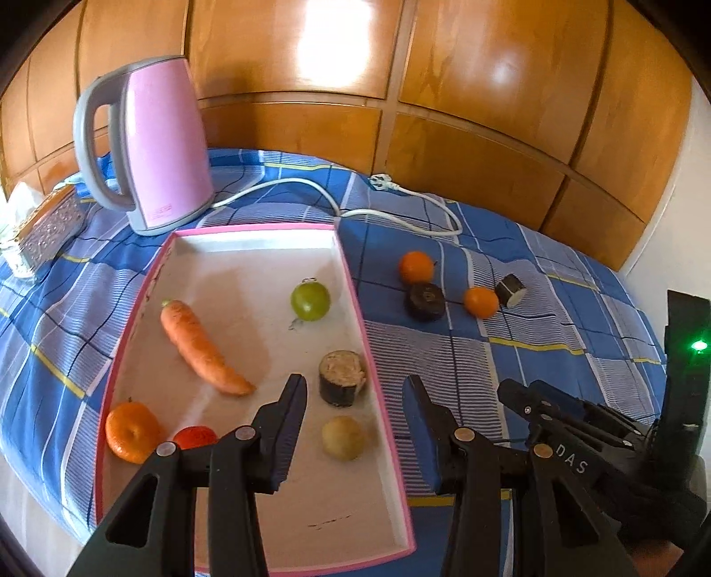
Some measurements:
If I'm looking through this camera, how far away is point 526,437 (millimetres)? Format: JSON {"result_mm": 178}
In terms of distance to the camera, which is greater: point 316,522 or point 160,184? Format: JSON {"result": "point 160,184"}
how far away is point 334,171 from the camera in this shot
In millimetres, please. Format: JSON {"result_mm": 417}
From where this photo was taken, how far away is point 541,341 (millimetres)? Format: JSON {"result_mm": 258}
